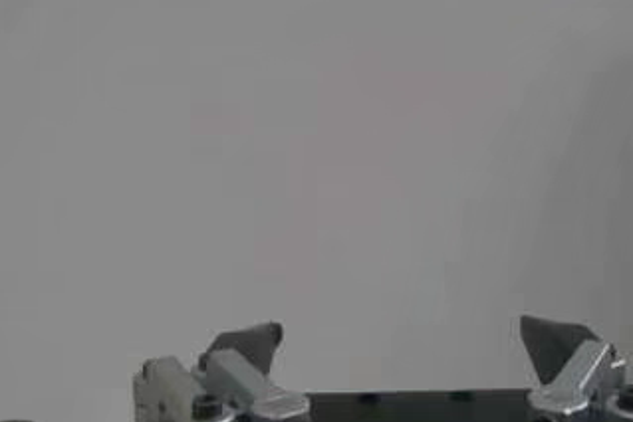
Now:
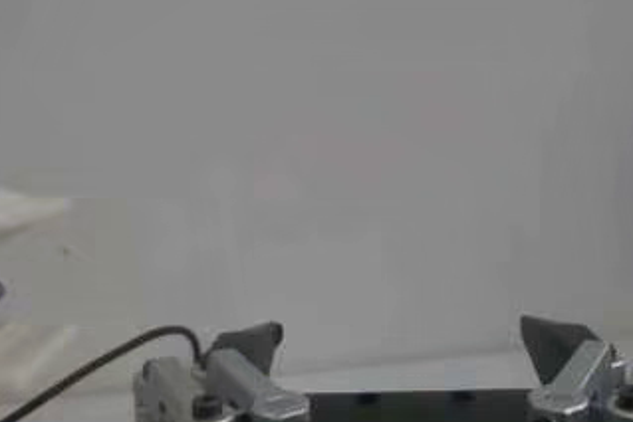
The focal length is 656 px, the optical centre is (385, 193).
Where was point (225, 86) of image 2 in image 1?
[108, 158]
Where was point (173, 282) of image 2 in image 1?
[22, 370]
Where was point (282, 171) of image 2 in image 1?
[162, 253]
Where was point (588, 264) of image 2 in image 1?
[478, 370]
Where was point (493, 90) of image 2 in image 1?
[390, 185]
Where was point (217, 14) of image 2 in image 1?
[108, 84]
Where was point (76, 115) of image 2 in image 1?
out of view
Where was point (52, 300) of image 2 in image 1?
out of view
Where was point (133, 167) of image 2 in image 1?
out of view
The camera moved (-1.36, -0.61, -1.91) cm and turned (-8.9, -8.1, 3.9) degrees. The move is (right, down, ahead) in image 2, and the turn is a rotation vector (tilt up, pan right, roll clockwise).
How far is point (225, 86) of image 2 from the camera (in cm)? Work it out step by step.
Same point in image 1: (108, 158)
Lens distortion: small
Corrected for the turn = (108, 158) rotated by (8.9, 8.1, -3.9) degrees = (203, 74)
Shift in x = 203 − 225 = -22 px
Pixels from centre = 203 − 385 = -182 px
Depth = (focal length × move right − pixels from centre × move ahead) / shift = (656 × (-1.36) − (-182) × (-1.91)) / (-22) = (-892.16 − 347.62) / (-22) = -1239.78 / (-22) = 56.4 cm
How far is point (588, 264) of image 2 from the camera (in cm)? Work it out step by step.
Same point in image 1: (478, 370)
Lens distortion: small
Corrected for the turn = (478, 370) rotated by (8.9, 8.1, -3.9) degrees = (580, 258)
Shift in x = 580 − 588 = -8 px, too small to triangulate
Estimated depth ≈ 59.2 cm
